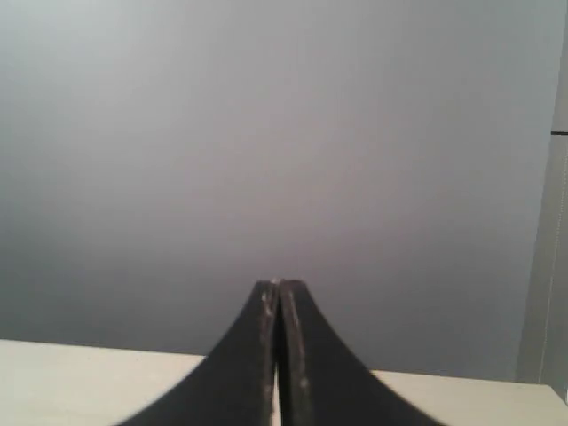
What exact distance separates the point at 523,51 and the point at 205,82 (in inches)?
23.36

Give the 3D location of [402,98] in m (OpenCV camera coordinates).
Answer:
(0.227, -0.184, 0.833)

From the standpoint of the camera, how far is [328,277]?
900mm

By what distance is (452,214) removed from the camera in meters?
0.868

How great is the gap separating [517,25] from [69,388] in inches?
37.75

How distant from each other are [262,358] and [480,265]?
0.906 metres

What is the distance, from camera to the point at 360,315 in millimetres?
908

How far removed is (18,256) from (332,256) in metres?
0.658

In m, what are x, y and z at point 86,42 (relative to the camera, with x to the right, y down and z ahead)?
(-0.375, -0.292, 0.842)

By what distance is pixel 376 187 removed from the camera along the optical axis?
86.5 centimetres

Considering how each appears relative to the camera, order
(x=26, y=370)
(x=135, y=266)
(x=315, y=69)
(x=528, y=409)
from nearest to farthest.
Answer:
(x=528, y=409), (x=26, y=370), (x=315, y=69), (x=135, y=266)

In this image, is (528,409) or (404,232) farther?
(404,232)

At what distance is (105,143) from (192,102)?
19.5 centimetres

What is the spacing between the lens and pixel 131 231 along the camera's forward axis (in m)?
0.906

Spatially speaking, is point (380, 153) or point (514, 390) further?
point (380, 153)

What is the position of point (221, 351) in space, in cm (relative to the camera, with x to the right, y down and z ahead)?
(-1.1, 2.9, 8.1)

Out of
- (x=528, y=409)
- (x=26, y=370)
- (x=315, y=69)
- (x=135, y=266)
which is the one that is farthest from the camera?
(x=135, y=266)

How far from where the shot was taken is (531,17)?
80.0cm

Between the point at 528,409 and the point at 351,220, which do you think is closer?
the point at 528,409

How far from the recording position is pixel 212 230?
0.897 metres

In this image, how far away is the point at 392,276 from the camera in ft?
2.933

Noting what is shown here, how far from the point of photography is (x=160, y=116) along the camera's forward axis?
2.825 feet

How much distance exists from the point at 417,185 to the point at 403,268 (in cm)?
17.1
